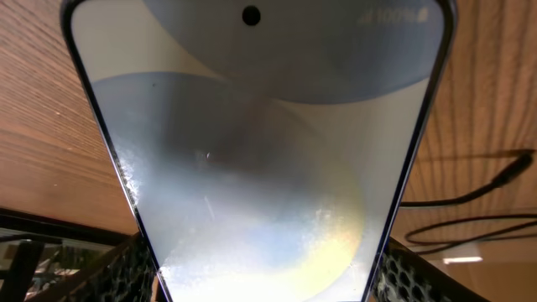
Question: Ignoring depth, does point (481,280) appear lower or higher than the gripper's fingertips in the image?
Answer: lower

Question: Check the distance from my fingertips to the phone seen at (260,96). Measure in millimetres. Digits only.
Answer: 58

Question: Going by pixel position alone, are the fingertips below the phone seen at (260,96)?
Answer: yes

